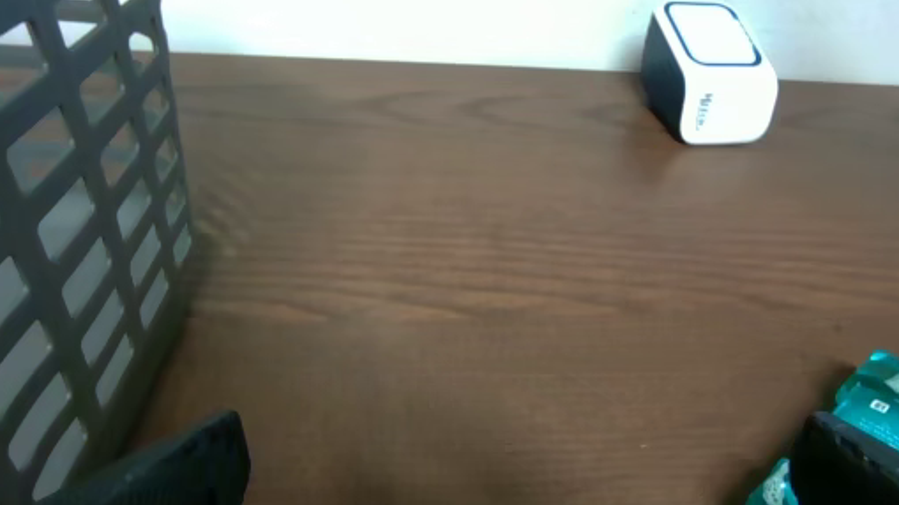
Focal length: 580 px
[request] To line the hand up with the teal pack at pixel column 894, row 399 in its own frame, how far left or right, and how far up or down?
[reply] 14.0 cm right; 7.2 cm down
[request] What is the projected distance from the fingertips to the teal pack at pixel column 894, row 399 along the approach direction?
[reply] 9.2 cm
